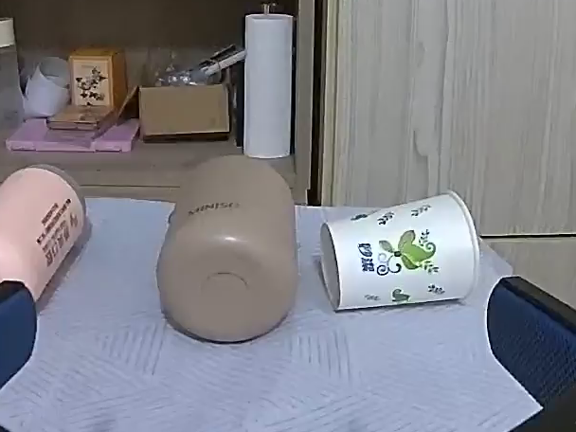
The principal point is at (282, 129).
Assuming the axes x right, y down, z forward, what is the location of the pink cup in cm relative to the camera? (-13.5, 5.6, 38.5)
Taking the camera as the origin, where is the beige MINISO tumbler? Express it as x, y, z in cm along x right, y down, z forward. (-1.8, 7.1, 34.8)
